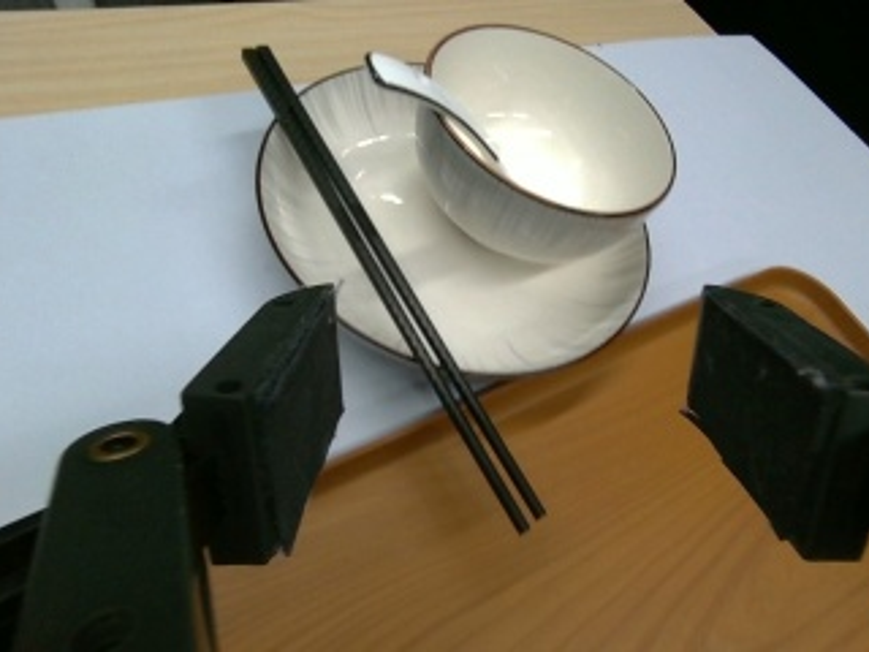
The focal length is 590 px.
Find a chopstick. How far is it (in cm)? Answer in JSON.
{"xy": [397, 297], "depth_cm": 22.0}
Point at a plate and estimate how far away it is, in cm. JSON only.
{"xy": [525, 316], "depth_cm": 27.0}
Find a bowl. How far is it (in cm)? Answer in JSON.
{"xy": [525, 85], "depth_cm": 28.3}
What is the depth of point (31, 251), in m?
0.223
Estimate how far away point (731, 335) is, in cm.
8.8
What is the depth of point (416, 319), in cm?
21.7
